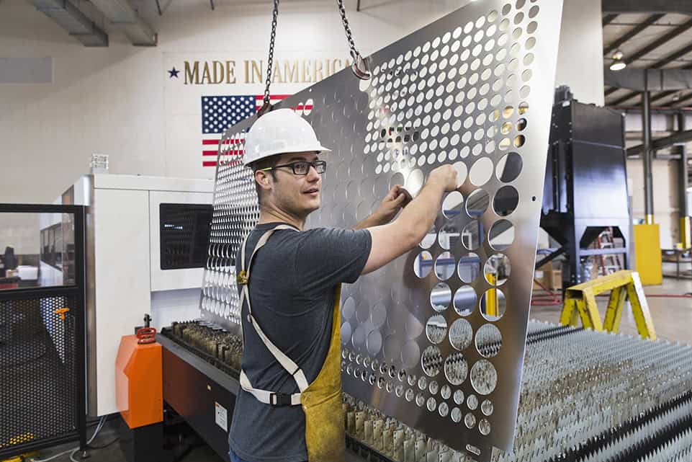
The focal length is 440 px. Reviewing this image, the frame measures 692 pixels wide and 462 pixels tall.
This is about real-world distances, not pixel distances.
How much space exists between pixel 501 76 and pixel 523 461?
3.08 ft

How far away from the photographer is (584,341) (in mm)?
2148

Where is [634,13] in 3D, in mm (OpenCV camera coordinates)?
(5547, -4177, 8393)

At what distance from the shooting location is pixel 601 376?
5.28 feet

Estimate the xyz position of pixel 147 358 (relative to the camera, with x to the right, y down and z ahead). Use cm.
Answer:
(-113, 73, 251)

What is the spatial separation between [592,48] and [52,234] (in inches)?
341

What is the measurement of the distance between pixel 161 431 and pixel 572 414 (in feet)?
7.43

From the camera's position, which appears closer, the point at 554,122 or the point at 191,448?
the point at 191,448

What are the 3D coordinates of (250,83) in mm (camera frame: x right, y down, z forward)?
(-1454, -2260, 6722)

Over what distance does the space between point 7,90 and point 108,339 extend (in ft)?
19.7

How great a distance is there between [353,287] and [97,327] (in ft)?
6.98

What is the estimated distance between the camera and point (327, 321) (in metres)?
1.18

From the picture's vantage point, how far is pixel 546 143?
0.99 metres

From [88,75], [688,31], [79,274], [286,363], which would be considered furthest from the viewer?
[688,31]

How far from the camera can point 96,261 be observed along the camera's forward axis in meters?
2.83

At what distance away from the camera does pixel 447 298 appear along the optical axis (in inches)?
94.9

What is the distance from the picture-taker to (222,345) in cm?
214

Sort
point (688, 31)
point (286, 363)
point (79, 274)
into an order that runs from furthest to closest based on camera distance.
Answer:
point (688, 31) → point (79, 274) → point (286, 363)

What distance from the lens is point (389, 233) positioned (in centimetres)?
106

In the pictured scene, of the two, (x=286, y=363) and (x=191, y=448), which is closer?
(x=286, y=363)

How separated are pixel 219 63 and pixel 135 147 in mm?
1857

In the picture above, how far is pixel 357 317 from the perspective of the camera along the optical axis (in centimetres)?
152

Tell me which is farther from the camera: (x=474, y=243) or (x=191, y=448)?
(x=191, y=448)
